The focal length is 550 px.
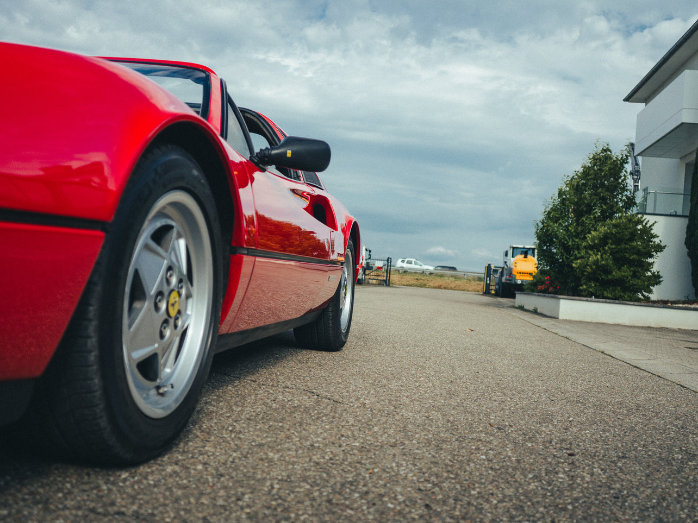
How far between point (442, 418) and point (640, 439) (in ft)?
2.75

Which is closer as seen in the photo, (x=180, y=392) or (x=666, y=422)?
(x=180, y=392)

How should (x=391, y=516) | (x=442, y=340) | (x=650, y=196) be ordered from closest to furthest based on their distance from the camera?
(x=391, y=516), (x=442, y=340), (x=650, y=196)

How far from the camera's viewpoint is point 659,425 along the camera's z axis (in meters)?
2.64

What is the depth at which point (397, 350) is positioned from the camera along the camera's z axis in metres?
4.38

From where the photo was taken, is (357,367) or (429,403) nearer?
(429,403)

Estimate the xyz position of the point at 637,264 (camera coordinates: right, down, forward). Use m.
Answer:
(6.10, 0.06, 11.70)

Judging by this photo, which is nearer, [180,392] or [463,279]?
[180,392]

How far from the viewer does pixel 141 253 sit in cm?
150

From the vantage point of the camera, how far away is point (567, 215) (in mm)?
13626

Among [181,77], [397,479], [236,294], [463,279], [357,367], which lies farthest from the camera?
[463,279]

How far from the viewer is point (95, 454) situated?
4.34 ft

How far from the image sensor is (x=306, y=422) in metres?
2.11

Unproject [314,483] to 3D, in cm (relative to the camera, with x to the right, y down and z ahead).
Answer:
(-10, 62, 152)

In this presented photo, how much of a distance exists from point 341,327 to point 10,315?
10.2 ft

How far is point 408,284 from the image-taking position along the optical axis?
1234 inches

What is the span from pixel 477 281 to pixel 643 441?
4520 cm

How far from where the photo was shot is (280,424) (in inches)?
80.8

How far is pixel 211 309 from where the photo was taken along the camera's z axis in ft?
5.99

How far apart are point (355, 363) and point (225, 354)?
844 mm

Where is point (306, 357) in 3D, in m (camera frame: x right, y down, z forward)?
(-0.29, 0.65, 3.68)

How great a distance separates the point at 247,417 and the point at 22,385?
1.05m

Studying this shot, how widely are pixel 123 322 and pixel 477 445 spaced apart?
1356mm
